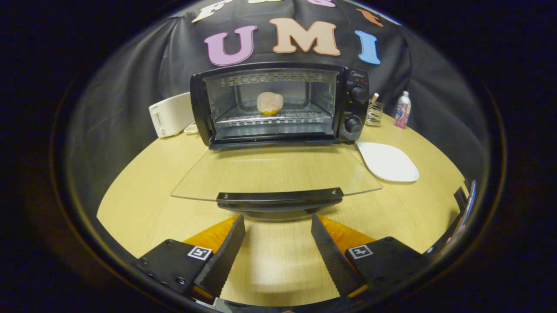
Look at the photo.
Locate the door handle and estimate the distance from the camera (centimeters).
column 279, row 196, 14.9 centimetres

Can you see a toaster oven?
yes

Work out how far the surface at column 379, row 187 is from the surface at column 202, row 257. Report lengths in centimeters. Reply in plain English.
I get 25.4 centimetres.

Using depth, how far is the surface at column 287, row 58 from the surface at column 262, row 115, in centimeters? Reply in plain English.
The distance is about 53.2 centimetres.

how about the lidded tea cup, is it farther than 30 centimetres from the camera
This image doesn't seem to have a lidded tea cup in it.

